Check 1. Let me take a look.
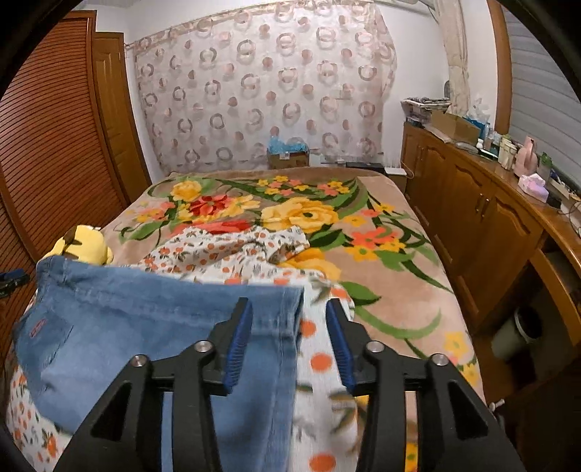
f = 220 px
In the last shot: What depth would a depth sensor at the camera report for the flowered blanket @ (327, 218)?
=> 32 in
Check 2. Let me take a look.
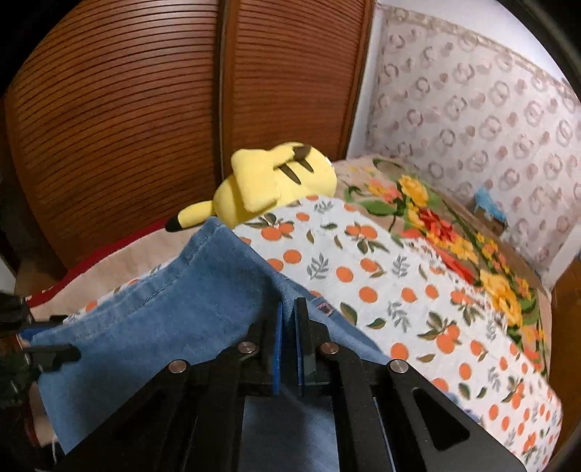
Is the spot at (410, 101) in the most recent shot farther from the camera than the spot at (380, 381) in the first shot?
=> yes
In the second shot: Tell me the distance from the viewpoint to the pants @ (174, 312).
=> 5 in
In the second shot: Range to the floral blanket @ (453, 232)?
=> 32 in
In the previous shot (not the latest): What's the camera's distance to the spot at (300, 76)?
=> 55 in
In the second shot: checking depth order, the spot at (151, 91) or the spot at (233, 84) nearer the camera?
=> the spot at (151, 91)
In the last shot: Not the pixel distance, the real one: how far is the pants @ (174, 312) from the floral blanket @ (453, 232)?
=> 42 in
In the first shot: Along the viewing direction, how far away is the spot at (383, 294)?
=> 21 in
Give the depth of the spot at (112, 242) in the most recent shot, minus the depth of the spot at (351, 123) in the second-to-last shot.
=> -40 in
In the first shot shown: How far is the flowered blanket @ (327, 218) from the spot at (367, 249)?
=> 8 in
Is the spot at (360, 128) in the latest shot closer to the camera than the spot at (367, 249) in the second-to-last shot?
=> no
